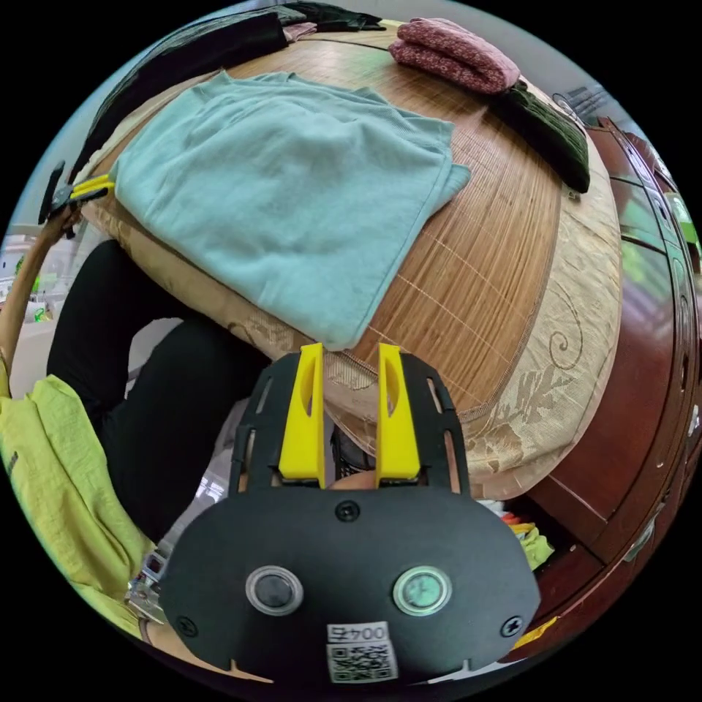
Depth-wise, which is further back, the point at column 285, row 443 or the point at column 503, row 298?
Answer: point at column 503, row 298
the point at column 514, row 474 vs the point at column 469, row 250, which is further away
Answer: point at column 514, row 474
The point at column 349, row 422 — depth? (in centimetres) Digits only.
Answer: 33.4
